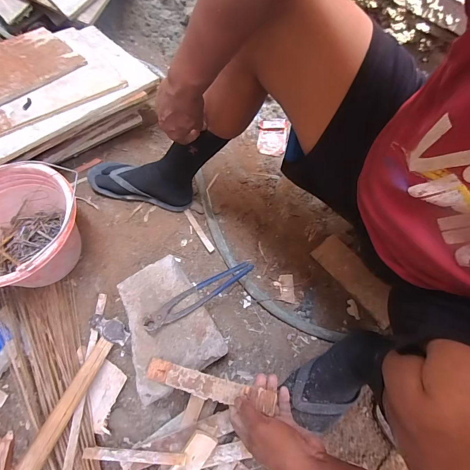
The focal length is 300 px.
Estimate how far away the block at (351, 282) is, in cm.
67.5
